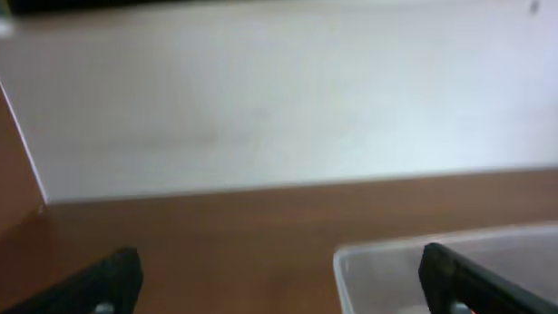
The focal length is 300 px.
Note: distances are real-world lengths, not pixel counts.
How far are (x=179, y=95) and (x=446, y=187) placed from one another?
59.0 centimetres

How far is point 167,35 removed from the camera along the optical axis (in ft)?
1.883

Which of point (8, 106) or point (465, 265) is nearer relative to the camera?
point (465, 265)

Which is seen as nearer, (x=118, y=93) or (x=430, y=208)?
(x=430, y=208)

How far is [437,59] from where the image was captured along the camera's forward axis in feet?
1.909

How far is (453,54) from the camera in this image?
579mm

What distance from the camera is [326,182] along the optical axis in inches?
26.55

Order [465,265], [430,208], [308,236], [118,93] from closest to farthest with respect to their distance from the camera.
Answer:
[465,265]
[308,236]
[430,208]
[118,93]

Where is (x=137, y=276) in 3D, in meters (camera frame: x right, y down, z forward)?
(-0.045, 0.038, 0.094)

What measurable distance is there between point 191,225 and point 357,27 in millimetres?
495

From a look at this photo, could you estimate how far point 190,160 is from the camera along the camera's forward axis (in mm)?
659

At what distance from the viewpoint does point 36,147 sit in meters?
0.655

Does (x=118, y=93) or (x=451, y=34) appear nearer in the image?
(x=451, y=34)

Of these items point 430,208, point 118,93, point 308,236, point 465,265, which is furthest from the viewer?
point 118,93

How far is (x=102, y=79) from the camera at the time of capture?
60.3cm

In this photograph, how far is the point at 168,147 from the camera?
2.131ft

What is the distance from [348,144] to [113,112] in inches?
19.98

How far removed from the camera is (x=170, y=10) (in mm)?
557

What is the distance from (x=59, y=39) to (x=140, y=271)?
2.212 feet

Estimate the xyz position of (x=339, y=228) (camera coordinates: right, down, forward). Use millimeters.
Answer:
(106, 124, 514)

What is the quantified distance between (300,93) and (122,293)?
0.558m

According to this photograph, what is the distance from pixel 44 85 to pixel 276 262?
0.595 m

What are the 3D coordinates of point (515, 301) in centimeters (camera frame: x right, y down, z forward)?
(4.8, 2.9, 5.8)
